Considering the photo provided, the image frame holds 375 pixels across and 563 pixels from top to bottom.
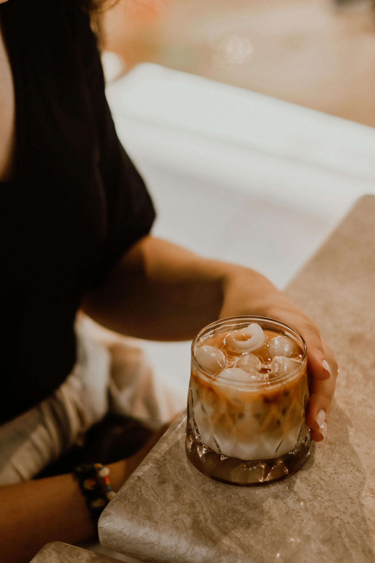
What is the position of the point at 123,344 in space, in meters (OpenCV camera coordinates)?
(-0.13, 0.13, 1.17)

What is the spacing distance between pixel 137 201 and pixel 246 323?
51cm

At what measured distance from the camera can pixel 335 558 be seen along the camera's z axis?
0.45 metres

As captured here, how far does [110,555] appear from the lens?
77 centimetres

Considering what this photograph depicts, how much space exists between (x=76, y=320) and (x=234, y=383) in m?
0.63

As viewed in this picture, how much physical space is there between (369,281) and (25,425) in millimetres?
562

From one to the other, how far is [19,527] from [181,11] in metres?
5.02

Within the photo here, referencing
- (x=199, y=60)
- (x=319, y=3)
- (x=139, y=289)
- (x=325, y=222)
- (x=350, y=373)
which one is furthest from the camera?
(x=319, y=3)

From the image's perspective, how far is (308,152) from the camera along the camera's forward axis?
2.81 metres

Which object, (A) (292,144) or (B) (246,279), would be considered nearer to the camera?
(B) (246,279)

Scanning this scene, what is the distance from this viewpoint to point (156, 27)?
14.9ft

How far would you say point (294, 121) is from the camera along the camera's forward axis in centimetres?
314

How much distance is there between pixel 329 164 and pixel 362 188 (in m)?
0.25

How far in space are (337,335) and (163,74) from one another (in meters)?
3.14

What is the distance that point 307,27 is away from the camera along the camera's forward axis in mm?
4684

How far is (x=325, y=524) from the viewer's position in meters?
0.48

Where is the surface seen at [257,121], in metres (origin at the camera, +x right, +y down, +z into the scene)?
(0.39, -0.87, 3.05)

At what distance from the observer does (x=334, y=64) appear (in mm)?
4023

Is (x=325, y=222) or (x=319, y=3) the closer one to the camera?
(x=325, y=222)

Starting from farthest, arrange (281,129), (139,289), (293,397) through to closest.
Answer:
(281,129) → (139,289) → (293,397)

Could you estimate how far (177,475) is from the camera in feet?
1.73

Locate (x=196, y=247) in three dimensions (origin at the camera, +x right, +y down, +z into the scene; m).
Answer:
(0.04, -0.15, 2.42)
